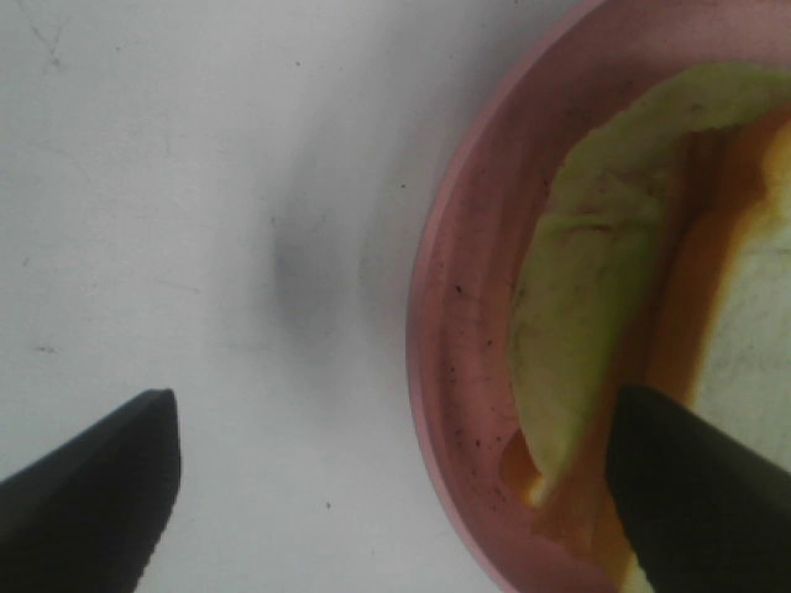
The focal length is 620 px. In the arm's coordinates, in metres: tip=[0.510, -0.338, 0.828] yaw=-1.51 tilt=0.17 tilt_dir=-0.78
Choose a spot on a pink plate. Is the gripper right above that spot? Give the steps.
Pink plate: at (616, 46)
Where the gripper would land: (360, 314)
Gap right in the picture ~ 0.068 m
Gap up in the picture ~ 0.078 m
Picture right, in the arm's axes = (cos(yaw), sin(yaw)) = (cos(-1.51), sin(-1.51)) = (0.061, -0.998)
Picture up, in the arm's axes = (-sin(yaw), cos(yaw)) = (0.998, 0.061)
Move = gap right * picture right + gap up * picture up = 0.068 * (0.061, -0.998) + 0.078 * (0.998, 0.061) = (0.082, -0.063) m
New position = tip + move = (0.510, -0.338) + (0.082, -0.063) = (0.592, -0.401) m
Distance to move = sqrt(0.082**2 + (-0.063)**2) = 0.103 m
Lined up (within 0.02 m)? 0.103 >= 0.02, so no
